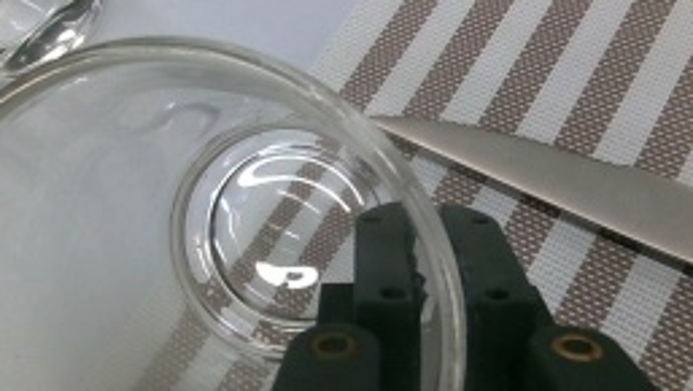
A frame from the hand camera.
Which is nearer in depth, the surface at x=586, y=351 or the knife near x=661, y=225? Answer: surface at x=586, y=351
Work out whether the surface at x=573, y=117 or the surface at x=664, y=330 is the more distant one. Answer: surface at x=573, y=117
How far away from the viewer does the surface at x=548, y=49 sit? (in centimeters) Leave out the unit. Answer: 18.2
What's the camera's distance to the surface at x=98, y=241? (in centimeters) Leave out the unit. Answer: 17.1
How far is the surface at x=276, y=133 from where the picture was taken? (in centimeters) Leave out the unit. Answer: 16.5
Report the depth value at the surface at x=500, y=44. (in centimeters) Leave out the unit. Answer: 18.6
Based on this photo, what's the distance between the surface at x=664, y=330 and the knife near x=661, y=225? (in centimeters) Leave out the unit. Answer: 2.7
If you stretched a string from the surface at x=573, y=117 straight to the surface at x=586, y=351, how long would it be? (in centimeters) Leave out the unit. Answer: 11.6
